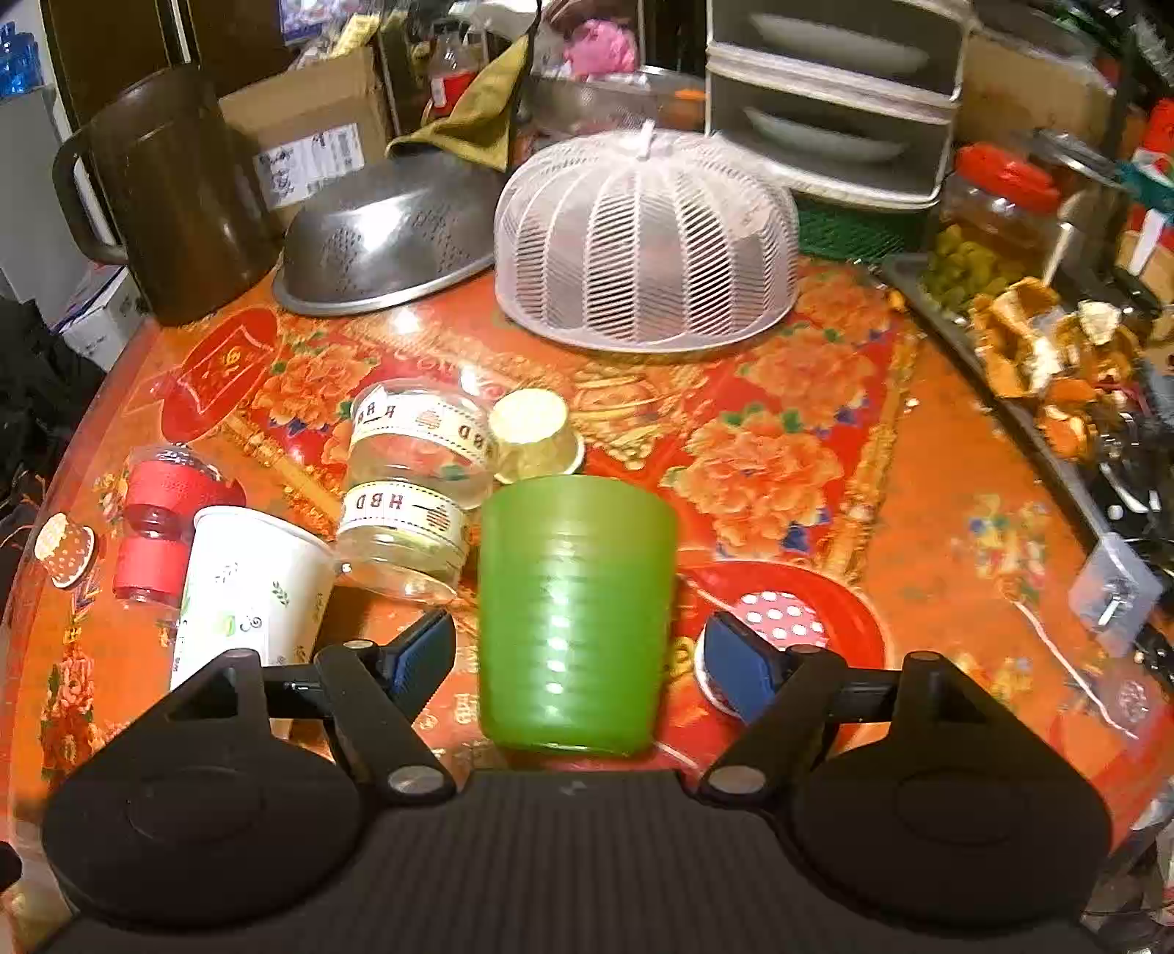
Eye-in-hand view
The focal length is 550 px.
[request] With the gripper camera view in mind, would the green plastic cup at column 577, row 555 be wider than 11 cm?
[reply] no
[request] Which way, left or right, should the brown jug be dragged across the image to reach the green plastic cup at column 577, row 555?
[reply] right
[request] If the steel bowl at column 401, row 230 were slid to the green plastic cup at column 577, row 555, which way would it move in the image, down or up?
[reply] down
